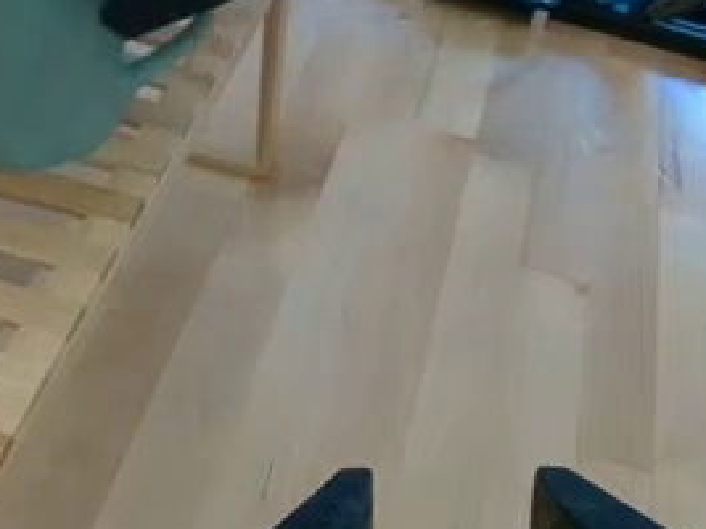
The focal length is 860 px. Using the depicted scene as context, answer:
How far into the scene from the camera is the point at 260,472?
0.451m

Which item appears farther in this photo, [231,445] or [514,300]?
[514,300]

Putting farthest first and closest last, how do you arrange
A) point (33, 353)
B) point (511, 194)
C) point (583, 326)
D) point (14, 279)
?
point (511, 194) → point (583, 326) → point (14, 279) → point (33, 353)

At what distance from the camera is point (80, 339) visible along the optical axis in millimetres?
295

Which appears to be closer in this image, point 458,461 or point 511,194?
point 458,461

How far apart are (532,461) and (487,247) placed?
0.165 m

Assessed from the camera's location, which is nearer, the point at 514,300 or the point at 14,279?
the point at 14,279

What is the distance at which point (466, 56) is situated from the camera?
734 millimetres

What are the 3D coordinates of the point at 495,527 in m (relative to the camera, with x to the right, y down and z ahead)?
(0.077, 0.142, 0.448)

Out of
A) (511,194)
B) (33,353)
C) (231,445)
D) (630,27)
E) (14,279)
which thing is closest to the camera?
(33,353)

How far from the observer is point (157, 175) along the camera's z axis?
343mm

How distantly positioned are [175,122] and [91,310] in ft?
0.323

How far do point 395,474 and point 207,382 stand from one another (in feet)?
0.388

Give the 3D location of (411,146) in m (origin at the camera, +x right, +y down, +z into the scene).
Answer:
(0.043, -0.086, 0.647)

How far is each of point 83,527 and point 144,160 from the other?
193mm

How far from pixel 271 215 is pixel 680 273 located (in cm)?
28.8

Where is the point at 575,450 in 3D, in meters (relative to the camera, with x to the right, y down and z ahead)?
(0.129, 0.109, 0.487)

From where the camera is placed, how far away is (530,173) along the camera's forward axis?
25.45 inches

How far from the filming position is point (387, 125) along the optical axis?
657mm

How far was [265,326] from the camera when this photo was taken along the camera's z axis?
0.516 m

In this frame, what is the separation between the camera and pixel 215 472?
1.467 ft

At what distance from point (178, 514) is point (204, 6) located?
0.260 meters

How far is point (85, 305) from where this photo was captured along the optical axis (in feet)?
0.974
